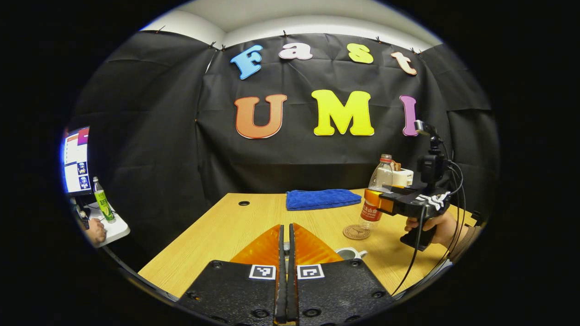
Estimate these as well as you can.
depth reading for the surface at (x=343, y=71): 70.5 cm
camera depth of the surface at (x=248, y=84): 78.3 cm
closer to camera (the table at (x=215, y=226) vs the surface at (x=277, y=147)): the table at (x=215, y=226)
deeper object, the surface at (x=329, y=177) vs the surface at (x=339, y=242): the surface at (x=329, y=177)
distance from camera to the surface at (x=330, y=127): 73.2 cm
